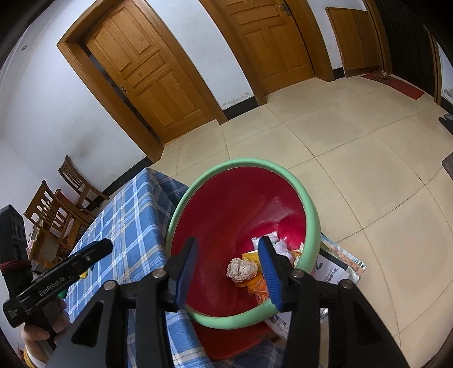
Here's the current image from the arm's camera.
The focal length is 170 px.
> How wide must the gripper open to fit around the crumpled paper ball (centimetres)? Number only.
6.8
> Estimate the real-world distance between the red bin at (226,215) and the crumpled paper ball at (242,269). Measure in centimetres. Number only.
12.6
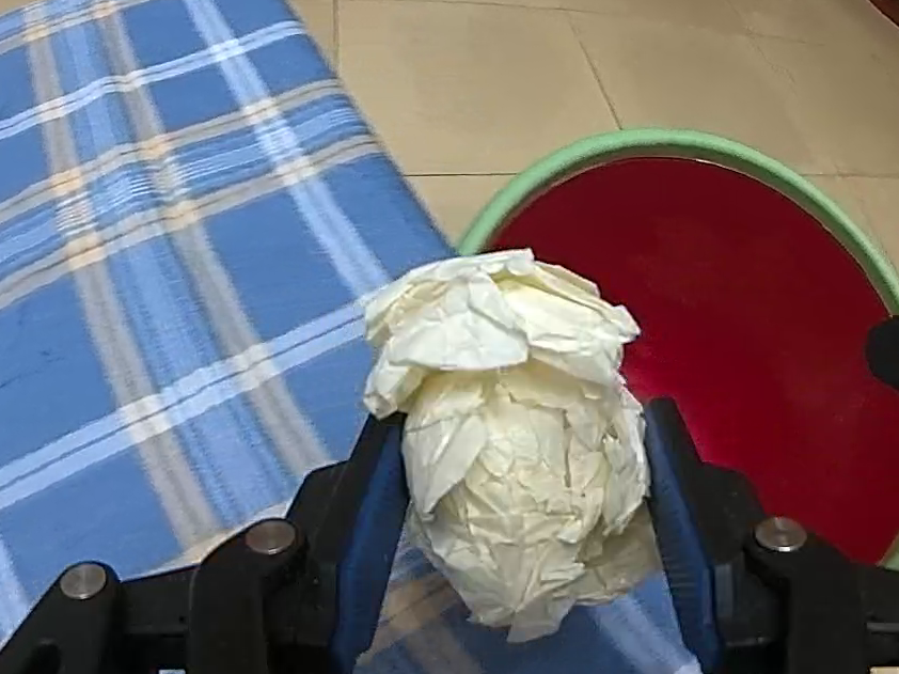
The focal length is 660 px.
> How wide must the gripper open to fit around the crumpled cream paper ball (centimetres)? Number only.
4.0
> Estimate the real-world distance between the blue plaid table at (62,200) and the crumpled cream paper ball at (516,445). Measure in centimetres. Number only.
20.6
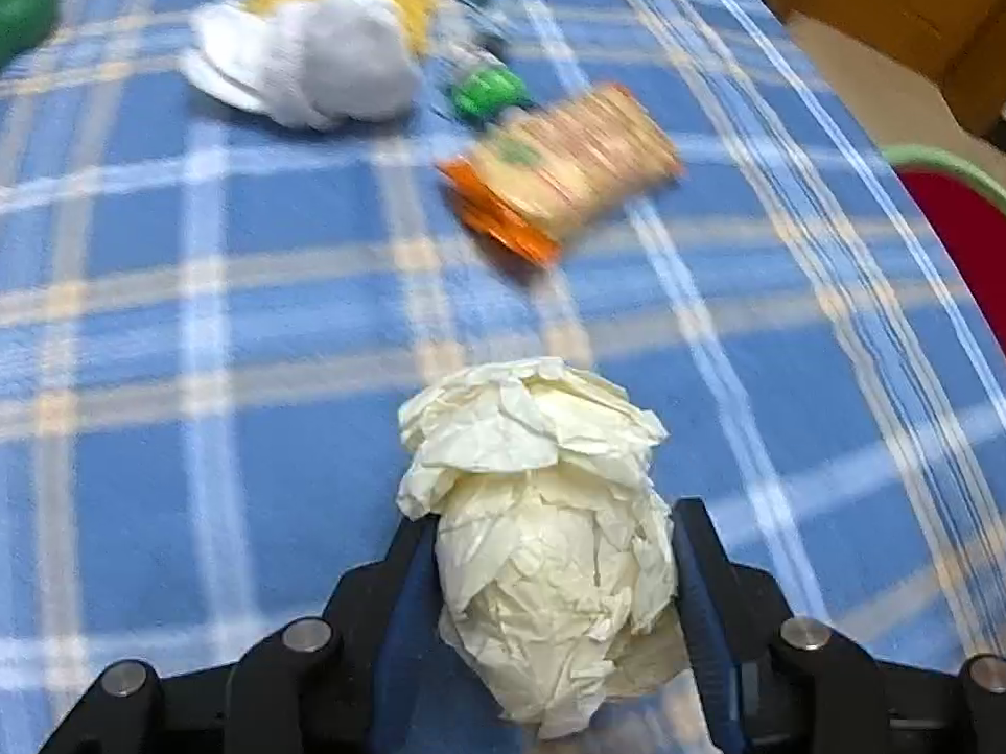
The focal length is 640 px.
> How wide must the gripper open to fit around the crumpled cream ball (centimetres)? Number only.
3.9
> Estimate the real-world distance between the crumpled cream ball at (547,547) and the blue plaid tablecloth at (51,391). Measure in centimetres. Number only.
14.5
